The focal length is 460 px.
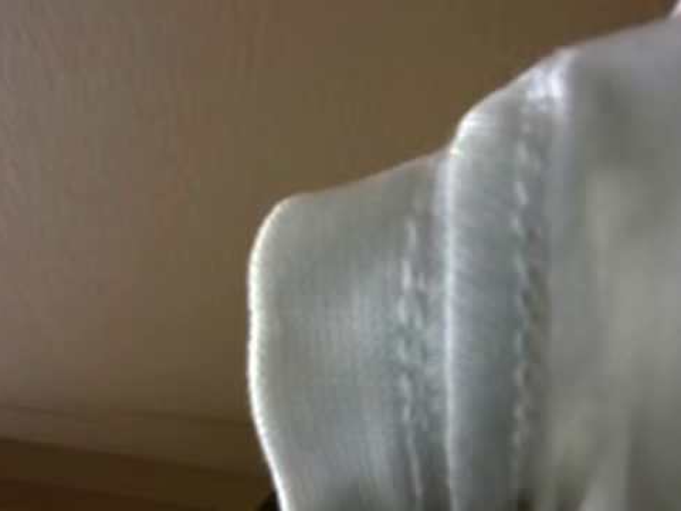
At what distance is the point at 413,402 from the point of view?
6.8 cm

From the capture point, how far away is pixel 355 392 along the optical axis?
69mm

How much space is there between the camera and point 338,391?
69mm

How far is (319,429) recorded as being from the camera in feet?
0.224

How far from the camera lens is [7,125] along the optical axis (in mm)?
313

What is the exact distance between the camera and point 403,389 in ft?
0.225
